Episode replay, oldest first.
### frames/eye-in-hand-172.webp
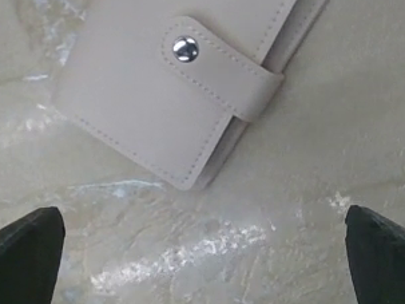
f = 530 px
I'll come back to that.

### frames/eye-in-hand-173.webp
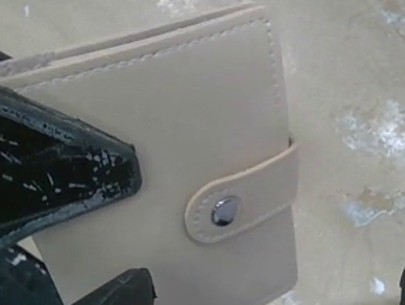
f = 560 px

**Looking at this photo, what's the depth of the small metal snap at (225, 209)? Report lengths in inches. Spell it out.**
six inches

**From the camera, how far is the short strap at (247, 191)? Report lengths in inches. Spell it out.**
six inches

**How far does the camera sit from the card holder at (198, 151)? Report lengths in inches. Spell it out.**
six inches

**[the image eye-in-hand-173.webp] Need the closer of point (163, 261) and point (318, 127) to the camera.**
point (163, 261)

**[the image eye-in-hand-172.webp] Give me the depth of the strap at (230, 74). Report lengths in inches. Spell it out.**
eight inches

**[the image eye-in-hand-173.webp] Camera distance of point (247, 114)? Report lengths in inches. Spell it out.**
six inches

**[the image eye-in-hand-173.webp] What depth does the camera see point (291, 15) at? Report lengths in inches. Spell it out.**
fourteen inches

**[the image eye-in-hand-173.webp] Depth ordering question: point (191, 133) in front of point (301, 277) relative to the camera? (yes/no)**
yes

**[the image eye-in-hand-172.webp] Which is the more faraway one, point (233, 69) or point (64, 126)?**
point (64, 126)

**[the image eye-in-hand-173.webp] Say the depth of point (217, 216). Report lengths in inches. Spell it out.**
six inches

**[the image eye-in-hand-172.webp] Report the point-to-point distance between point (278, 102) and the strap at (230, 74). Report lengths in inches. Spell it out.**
one inch

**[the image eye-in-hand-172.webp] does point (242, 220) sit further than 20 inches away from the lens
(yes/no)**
no

